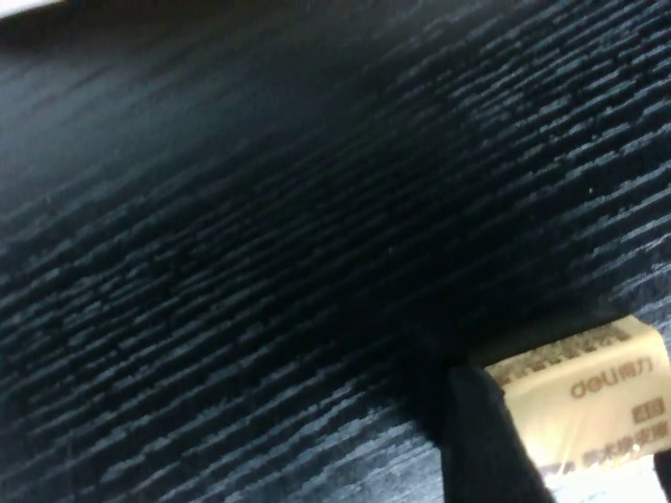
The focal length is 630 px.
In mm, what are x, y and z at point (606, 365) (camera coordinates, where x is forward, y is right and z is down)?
(105, 45, 17)

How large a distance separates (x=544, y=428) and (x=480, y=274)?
2.8 cm

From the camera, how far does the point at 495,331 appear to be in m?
0.115

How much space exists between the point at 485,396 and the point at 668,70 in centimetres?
6.6

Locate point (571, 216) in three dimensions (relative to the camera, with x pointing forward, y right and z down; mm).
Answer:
(113, 43, -8)

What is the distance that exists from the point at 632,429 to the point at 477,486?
0.145 ft

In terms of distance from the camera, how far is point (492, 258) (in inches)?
4.48

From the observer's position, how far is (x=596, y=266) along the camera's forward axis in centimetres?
11.4

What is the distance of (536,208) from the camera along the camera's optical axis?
0.371 ft

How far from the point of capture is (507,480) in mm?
76

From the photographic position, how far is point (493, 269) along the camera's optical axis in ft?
0.374

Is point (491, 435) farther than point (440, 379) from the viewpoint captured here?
No

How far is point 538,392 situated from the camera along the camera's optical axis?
10.4cm

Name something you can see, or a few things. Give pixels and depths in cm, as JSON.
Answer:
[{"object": "eraser", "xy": [587, 389], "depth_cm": 10.4}]

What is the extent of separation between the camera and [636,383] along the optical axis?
0.344ft

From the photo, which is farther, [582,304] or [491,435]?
[582,304]
